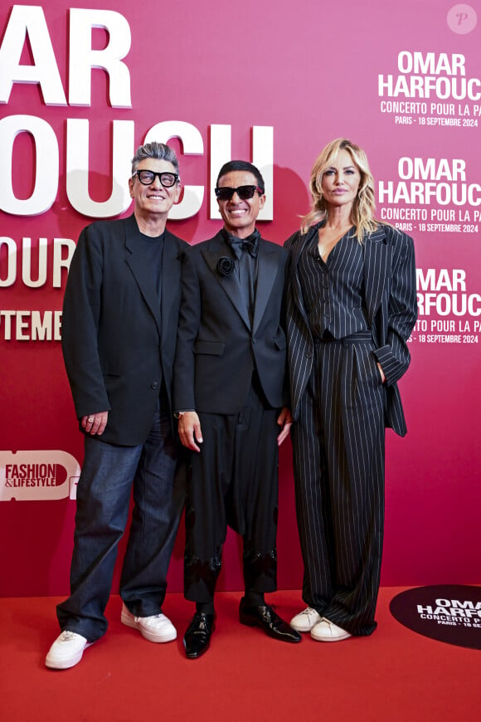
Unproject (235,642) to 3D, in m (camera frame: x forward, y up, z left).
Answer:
(2.64, -1.17, 0.02)

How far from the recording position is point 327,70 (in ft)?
10.8

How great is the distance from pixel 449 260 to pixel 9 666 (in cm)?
280

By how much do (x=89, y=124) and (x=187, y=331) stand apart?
132 cm

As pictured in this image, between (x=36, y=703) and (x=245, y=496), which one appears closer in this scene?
(x=36, y=703)

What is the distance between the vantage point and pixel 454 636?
109 inches

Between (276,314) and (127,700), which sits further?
(276,314)

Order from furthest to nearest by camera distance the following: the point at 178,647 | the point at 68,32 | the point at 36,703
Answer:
the point at 68,32 → the point at 178,647 → the point at 36,703

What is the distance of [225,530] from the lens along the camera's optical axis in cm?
270

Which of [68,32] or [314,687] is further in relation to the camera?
[68,32]

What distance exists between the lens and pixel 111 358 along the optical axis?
2611 millimetres

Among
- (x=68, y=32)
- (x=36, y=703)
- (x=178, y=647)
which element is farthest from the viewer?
(x=68, y=32)

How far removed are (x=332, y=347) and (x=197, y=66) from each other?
1647 mm

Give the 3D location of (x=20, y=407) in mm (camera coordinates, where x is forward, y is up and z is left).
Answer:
(3180, -234, 1100)

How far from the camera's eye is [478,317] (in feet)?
11.2

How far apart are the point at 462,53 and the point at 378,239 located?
4.73 feet

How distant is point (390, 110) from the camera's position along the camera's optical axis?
11.0ft

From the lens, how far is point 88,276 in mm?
2594

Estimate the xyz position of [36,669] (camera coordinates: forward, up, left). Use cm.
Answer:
(242, -117, 77)

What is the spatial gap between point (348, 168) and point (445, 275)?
38.8 inches

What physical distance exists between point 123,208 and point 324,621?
7.05 feet

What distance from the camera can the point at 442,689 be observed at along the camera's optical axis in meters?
2.31

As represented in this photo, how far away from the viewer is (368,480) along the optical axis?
2.68 m
